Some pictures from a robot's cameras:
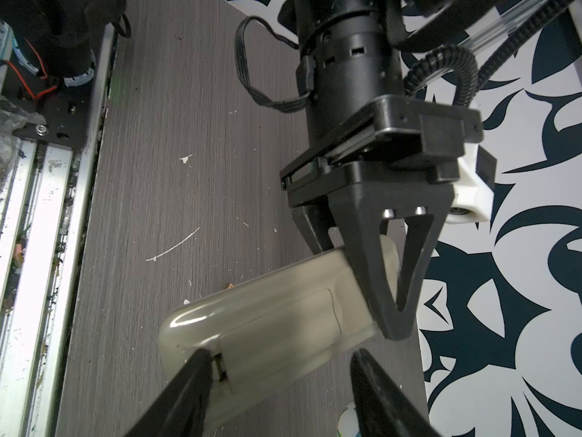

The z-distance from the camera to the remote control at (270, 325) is 10.6 centimeters.
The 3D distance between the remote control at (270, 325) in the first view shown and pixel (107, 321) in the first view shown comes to 26.0 centimeters.
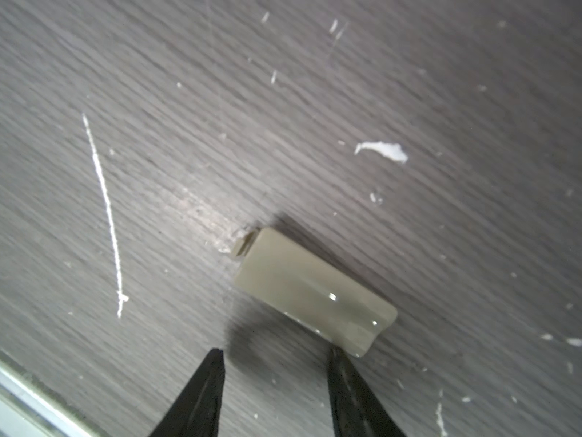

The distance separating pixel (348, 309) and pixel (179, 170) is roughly 7.7 centimeters.
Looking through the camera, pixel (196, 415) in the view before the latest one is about 6.5 centimeters away.
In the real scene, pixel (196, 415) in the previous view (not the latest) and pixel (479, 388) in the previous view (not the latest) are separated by 74.6 centimeters, point to point.
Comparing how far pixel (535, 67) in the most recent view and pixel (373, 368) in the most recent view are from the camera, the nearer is pixel (535, 67) in the most recent view.
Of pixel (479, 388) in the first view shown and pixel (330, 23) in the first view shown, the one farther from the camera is pixel (479, 388) in the first view shown.
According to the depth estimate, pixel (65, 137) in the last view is 9.0 centimeters from the camera.
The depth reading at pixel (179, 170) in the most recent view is 8.8 centimeters.
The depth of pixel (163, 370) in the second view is 10.7 centimeters.
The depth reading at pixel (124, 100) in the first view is 32.2 centimeters.
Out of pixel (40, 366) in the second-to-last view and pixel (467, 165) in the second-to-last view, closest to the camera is pixel (467, 165) in the second-to-last view.
